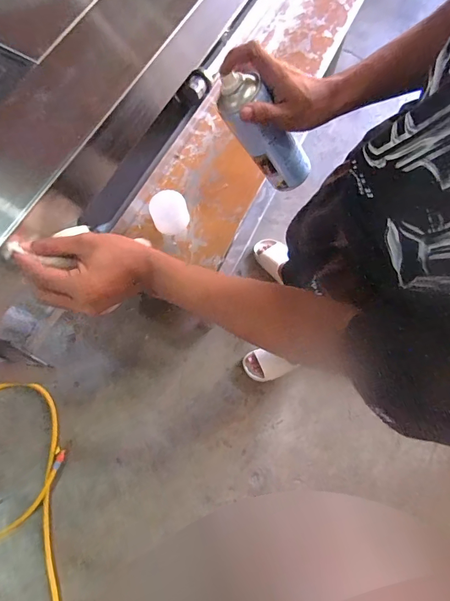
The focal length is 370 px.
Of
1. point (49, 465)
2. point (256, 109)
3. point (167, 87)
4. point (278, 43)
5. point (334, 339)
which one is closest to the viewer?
point (334, 339)

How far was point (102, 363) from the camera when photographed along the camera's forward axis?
4.603 ft

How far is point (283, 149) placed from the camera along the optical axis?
474 mm

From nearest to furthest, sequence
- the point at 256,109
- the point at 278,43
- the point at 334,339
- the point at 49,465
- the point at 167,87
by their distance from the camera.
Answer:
the point at 334,339 → the point at 256,109 → the point at 167,87 → the point at 278,43 → the point at 49,465

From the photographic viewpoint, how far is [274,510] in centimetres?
130.1

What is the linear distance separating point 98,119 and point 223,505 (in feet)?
3.909

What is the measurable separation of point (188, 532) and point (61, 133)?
1210 mm

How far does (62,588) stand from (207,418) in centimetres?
57.3

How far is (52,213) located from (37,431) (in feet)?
3.885

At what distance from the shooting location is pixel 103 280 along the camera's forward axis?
36.6 cm

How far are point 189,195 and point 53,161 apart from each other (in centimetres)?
32.5

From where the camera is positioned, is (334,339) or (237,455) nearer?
(334,339)

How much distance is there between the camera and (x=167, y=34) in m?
0.431

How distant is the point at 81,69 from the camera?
42.1 cm

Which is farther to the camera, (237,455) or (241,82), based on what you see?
(237,455)

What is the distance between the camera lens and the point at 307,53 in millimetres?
795

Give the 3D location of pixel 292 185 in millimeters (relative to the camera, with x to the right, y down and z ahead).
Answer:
(100, -169, 532)

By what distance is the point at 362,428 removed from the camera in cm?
133.3

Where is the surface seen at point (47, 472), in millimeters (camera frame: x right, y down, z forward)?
(-563, 547, 1237)

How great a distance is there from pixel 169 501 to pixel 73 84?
46.59 inches

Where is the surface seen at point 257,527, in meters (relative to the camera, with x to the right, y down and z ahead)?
(0.111, 0.745, 1.252)

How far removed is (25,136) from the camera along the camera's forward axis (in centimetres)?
40.5

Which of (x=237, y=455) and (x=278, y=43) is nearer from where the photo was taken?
(x=278, y=43)
